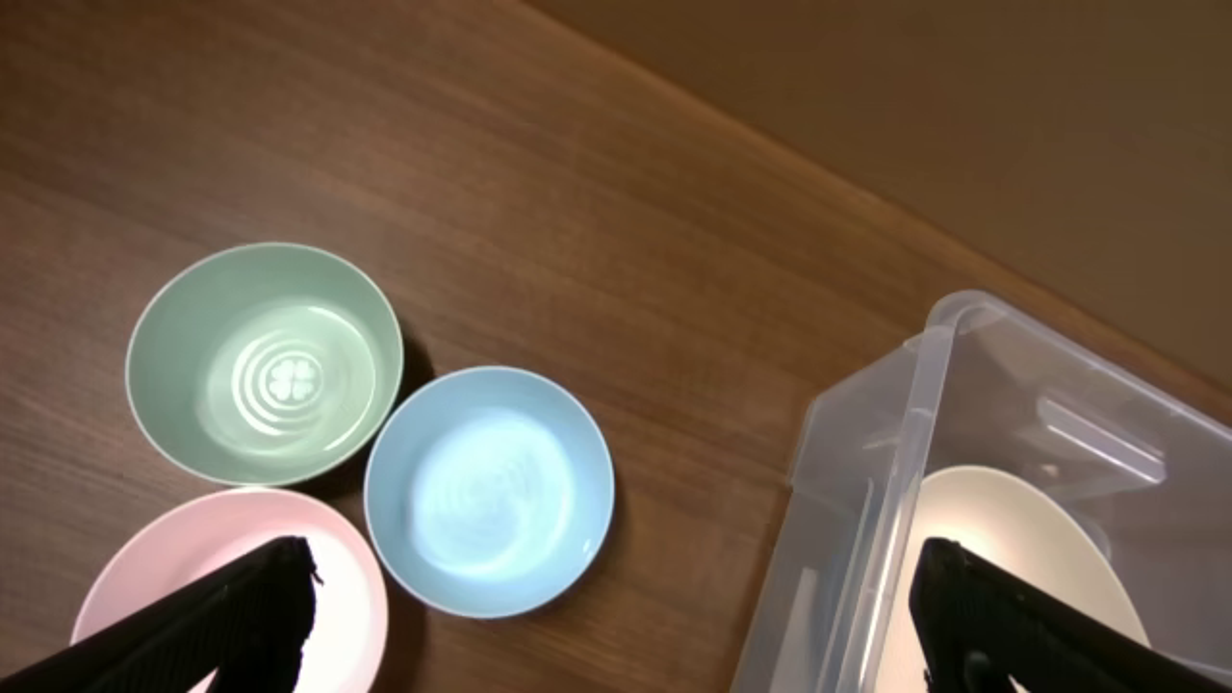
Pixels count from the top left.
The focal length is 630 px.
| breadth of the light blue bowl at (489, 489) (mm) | 122 |
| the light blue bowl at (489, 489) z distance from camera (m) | 0.347 |
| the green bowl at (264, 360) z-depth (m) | 0.338 |
